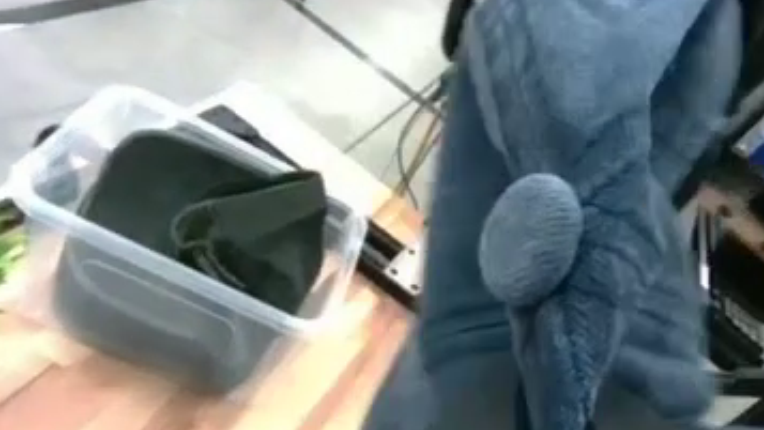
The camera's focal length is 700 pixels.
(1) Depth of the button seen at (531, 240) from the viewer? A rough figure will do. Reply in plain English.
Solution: Maybe 97 millimeters.
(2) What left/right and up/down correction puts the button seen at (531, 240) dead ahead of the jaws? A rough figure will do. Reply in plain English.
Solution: The move is 3 millimeters left and 25 millimeters up.
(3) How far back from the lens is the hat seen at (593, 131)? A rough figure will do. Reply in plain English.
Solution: 108 millimeters, roughly.
